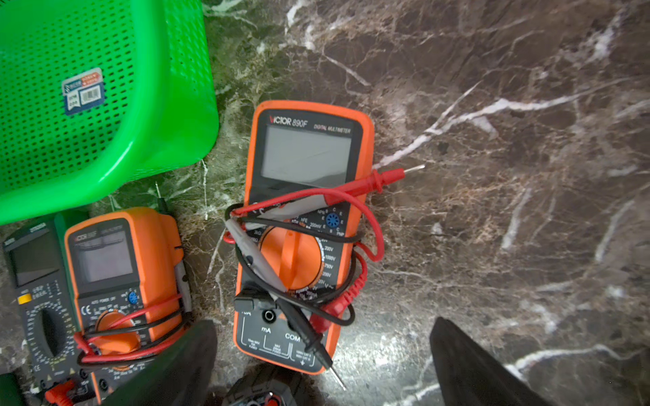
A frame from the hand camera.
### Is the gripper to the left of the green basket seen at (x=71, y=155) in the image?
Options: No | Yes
No

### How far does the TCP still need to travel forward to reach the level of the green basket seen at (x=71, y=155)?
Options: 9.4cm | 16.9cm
16.9cm

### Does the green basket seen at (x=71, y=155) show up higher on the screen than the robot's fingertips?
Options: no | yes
yes

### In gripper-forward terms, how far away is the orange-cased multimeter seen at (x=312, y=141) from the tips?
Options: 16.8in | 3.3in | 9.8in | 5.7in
3.3in

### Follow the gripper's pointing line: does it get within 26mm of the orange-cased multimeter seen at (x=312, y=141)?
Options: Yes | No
No

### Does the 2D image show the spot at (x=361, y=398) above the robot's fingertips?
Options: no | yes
no

